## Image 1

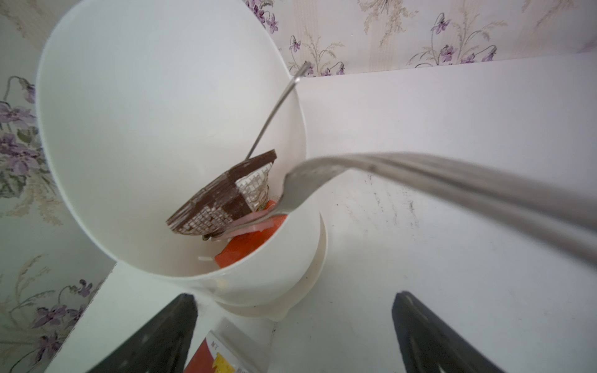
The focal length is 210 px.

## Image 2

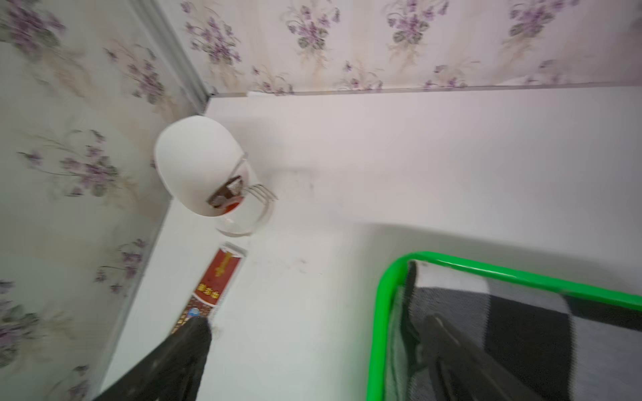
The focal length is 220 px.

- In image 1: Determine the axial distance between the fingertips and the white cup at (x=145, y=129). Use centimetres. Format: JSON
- {"answer_cm": 7.2}
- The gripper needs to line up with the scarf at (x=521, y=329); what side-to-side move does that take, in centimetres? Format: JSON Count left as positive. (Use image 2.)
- {"left_cm": -20.3}
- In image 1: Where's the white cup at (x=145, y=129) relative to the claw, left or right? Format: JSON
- {"answer": "left"}
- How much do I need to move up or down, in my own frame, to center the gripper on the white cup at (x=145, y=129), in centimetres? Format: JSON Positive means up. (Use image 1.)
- {"up_cm": 5.7}
